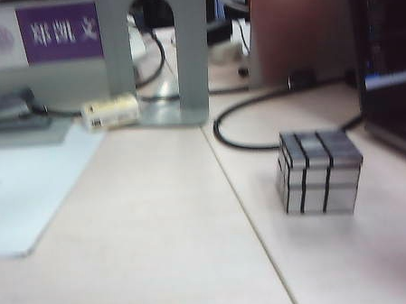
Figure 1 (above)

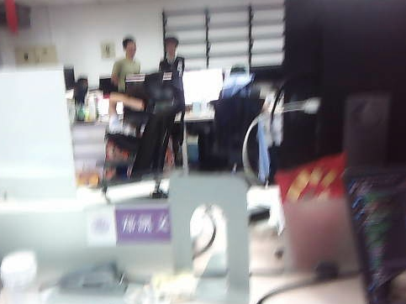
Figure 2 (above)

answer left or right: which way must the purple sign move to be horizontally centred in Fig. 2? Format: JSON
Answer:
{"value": "right"}
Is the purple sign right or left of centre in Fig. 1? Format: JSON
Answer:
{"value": "left"}
